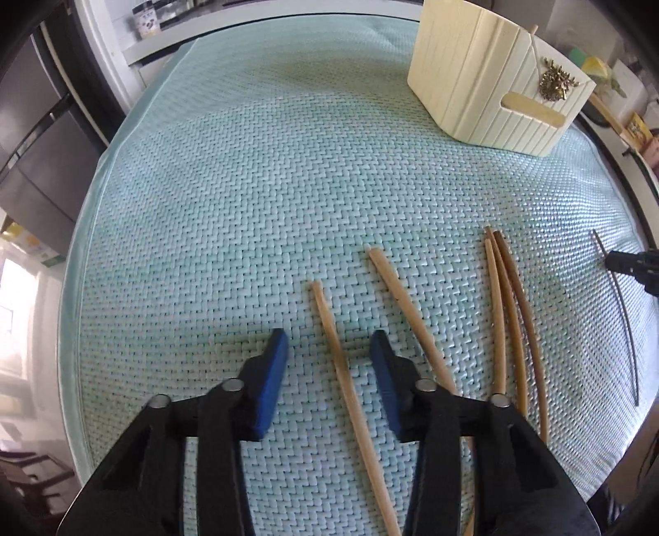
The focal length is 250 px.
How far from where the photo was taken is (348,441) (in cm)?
10.7

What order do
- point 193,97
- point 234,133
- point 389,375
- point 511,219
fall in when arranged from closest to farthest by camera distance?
1. point 389,375
2. point 511,219
3. point 234,133
4. point 193,97

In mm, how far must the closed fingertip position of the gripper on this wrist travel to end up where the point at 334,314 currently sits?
14

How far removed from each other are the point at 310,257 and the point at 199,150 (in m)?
0.140

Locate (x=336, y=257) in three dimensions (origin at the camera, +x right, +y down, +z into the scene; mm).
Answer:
(5, -8, 142)

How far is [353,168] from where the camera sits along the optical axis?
16.6 cm

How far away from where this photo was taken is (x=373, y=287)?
0.446 feet

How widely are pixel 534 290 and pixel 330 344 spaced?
14.8 centimetres

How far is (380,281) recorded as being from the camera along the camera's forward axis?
137 mm

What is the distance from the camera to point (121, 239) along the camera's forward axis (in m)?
0.147

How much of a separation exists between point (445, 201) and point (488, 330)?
0.090m

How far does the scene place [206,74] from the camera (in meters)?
0.237

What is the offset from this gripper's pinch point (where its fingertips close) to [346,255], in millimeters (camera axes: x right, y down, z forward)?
(11, -44, 12)

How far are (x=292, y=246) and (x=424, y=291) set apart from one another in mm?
79

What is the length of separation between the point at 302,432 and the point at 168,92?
40.0cm

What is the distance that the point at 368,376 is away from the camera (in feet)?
0.392

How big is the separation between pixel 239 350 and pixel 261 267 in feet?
0.156

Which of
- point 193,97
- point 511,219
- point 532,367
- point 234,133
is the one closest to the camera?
point 532,367

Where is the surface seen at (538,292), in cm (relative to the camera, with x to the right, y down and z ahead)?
(15.1, 1.4, 13.5)

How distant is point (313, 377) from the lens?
0.392 feet

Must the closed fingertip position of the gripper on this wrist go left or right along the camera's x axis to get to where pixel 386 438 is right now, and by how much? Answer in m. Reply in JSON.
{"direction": "right", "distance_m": 0.030}

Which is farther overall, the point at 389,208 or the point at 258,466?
the point at 389,208

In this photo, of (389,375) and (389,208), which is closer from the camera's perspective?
(389,375)

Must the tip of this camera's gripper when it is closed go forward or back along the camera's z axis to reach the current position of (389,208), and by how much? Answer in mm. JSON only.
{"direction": "forward", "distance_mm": 24}

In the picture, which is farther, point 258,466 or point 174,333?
point 174,333

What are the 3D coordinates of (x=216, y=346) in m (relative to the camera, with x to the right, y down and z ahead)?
(-0.060, 0.039, 0.124)

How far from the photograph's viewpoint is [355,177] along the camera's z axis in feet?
0.532
